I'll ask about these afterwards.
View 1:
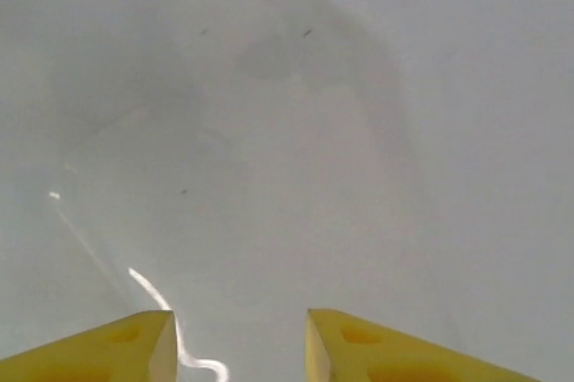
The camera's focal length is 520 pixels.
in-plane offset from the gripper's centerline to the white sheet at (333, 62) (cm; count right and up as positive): [+2, +3]
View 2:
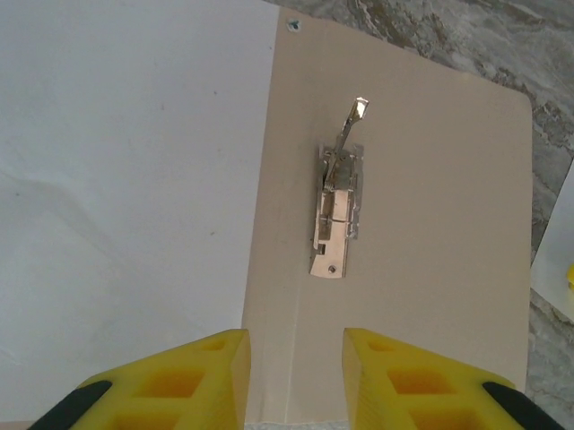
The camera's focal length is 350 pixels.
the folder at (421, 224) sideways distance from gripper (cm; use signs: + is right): +11
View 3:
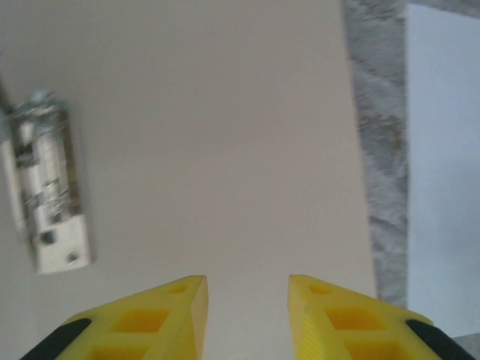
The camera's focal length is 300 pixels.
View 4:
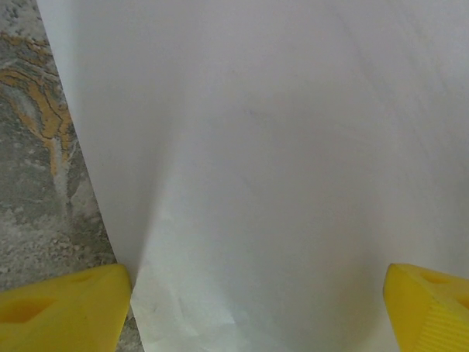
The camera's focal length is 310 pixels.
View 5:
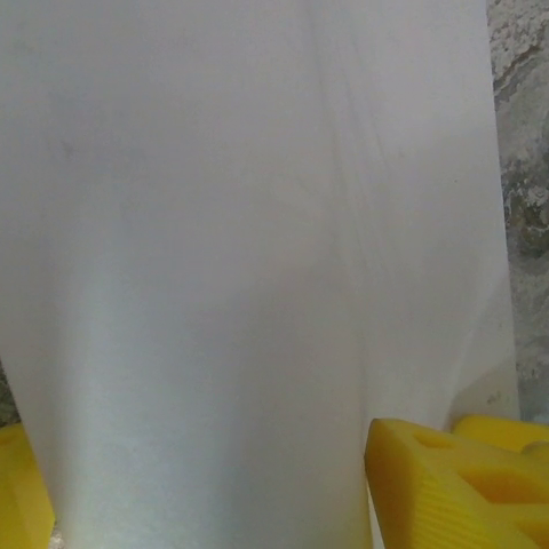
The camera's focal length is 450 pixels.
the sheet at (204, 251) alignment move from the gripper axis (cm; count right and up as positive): [+0, +4]
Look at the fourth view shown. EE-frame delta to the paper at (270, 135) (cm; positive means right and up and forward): [+0, +4, +3]
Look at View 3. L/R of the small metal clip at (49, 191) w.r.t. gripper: left
